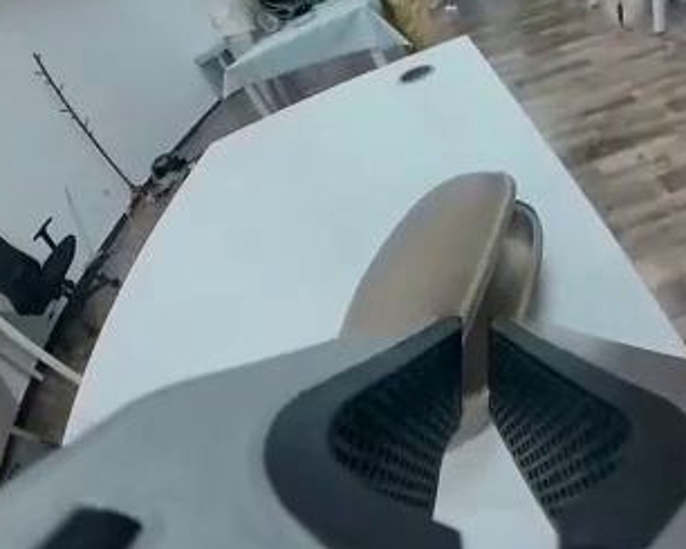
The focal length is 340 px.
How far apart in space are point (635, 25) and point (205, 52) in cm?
498.9

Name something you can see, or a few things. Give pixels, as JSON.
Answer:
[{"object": "case", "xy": [445, 247]}]

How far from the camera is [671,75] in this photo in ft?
2.91

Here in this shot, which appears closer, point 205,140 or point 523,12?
point 523,12

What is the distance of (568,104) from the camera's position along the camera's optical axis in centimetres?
121.0

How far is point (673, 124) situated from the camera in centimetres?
80.8

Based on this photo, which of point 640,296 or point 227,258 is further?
point 227,258

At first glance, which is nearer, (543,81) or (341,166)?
(341,166)

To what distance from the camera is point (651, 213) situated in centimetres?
76.7

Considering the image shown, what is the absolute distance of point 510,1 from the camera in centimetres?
231.9

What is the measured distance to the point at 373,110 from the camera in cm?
44.2

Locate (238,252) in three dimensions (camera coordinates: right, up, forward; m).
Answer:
(-0.113, 0.021, 0.392)

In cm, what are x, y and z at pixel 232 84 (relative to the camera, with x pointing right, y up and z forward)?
(-62.7, 90.8, 162.4)

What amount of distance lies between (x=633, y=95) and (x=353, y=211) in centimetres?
159.4

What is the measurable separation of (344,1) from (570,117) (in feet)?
4.45

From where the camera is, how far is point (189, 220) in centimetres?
51.4

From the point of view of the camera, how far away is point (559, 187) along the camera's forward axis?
210 mm

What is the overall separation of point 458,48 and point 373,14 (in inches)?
42.53
